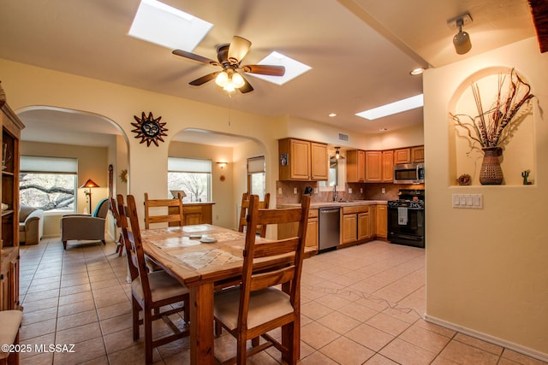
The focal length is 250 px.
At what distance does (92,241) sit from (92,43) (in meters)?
5.07

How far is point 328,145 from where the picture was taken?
5.67 m

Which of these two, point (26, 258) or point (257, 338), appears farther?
point (26, 258)

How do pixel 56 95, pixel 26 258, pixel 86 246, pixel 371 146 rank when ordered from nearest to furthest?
pixel 56 95, pixel 26 258, pixel 86 246, pixel 371 146

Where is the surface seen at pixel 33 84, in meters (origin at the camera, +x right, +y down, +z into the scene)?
(-2.63, -1.08, 2.77)

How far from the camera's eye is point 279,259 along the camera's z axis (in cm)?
161

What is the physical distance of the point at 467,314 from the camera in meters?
2.09

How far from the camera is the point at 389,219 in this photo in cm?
551

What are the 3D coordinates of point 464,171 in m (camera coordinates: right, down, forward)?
(1.68, -0.10, 2.24)

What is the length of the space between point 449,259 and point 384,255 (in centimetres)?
246

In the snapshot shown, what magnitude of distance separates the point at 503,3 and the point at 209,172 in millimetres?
6932

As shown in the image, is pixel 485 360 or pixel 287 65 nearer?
pixel 485 360

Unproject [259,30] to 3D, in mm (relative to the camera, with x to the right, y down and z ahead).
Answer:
(-127, -1296, 2152)

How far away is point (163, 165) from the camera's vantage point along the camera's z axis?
12.0ft

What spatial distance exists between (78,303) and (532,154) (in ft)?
14.3

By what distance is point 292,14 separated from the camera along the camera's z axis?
196 centimetres

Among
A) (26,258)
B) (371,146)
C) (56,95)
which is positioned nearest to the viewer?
(56,95)

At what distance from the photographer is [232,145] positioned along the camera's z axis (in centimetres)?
768

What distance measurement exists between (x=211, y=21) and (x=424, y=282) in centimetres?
374

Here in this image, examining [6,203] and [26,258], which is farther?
[26,258]

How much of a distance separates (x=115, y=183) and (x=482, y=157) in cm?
657

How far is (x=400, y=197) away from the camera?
561 cm

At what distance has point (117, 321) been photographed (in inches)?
90.5
